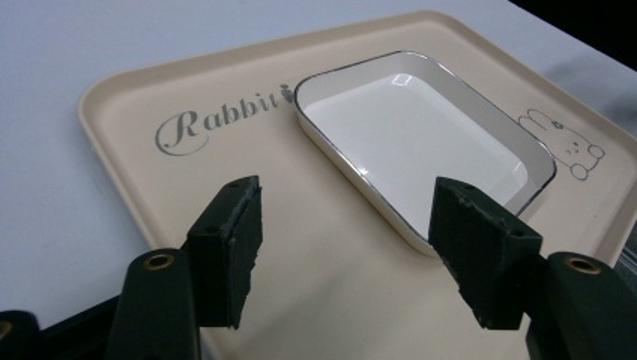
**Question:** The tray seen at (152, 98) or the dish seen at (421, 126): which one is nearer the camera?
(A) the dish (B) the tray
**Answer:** (B) the tray

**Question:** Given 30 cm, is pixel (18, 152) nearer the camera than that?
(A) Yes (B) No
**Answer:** (A) Yes

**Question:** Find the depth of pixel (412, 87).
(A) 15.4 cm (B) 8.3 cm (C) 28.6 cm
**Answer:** (C) 28.6 cm

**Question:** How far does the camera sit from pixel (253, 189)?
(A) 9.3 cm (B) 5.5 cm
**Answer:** (A) 9.3 cm

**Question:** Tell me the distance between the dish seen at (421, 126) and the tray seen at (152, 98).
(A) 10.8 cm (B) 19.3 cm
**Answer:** (B) 19.3 cm

